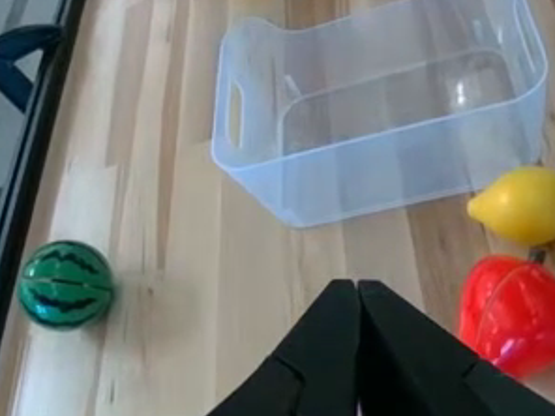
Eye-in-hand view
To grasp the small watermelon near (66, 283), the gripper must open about 6.0 centimeters.
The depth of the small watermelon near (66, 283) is 40.1 centimeters.
